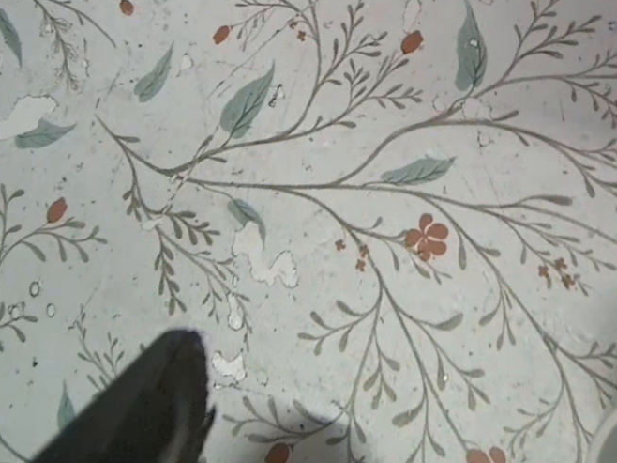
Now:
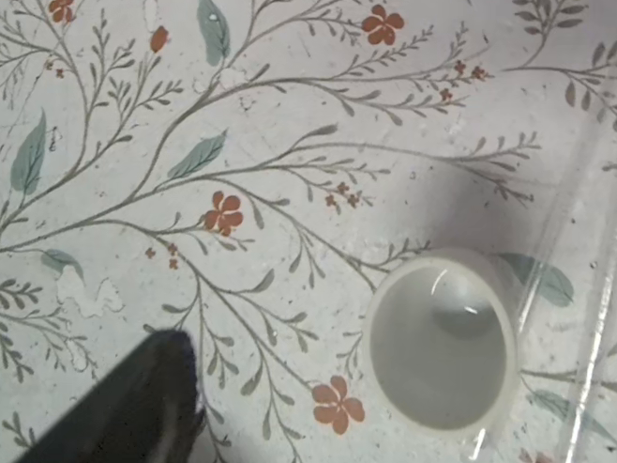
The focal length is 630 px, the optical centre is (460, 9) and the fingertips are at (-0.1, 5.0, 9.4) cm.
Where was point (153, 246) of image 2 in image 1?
[345, 239]
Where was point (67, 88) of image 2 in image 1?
[304, 52]
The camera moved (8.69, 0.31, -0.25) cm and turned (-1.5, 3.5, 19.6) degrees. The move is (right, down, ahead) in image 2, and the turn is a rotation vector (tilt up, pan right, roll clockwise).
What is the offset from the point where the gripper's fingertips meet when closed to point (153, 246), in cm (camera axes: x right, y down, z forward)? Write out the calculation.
Match in image 1: (345, 239)
Lens distortion: small
Corrected for the turn = (345, 239) rotated by (1.5, -3.5, -19.6) degrees = (388, 254)
Parallax in x = 388 - 153 = 235 px
Pixels from centre = 388 - 460 = -72 px
Depth = (focal length * move right - pixels from centre * move ahead) / parallax = (630 * 8.69 - (-72) * (-0.25)) / 235 = (5474.7 - 18) / 235 = 5456.7 / 235 = 23.2 cm
Right of the camera: about -11.3 cm
Down from the camera: about 8.2 cm
From the fingertips = (right, down, depth) - fingertips = (-11.3, 8.2, 23.2) - (-0.1, 5.0, 9.4) = (-11.2, 3.2, 13.8) cm
Would the fingertips close on that exact spot? no
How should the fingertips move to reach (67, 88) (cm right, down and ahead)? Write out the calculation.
Match in image 1: (304, 52)
Lens distortion: small
Corrected for the turn = (304, 52) rotated by (1.5, -3.5, -19.6) degrees = (285, 93)
Parallax in x = 285 - 67 = 218 px
Pixels from centre = 285 - 460 = -175 px
Depth = (focal length * move right - pixels from centre * move ahead) / parallax = (630 * 8.69 - (-175) * (-0.25)) / 218 = (5474.7 - 43.75) / 218 = 5430.95 / 218 = 24.9 cm
Right of the camera = (x - centre x) * depth / focal length = (67 - 460) * 24.9 / 630 = -15.5 cm
Down from the camera = (y - centre y) * depth / focal length = (88 - 9) * 24.9 / 630 = 3.1 cm
From the fingertips = (right, down, depth) - fingertips = (-15.5, 3.1, 24.9) - (-0.1, 5.0, 9.4) = (-15.4, -1.9, 15.5) cm
Would the fingertips close on that exact spot? no
